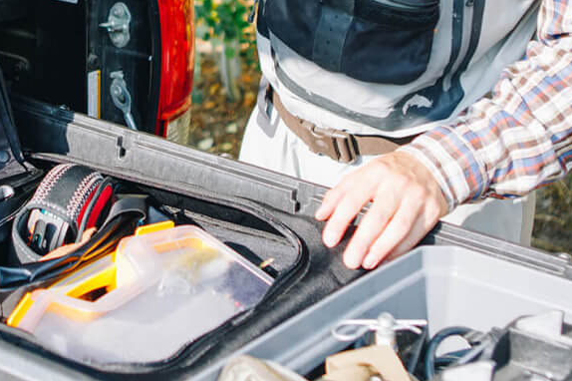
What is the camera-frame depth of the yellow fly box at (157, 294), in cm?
164.5
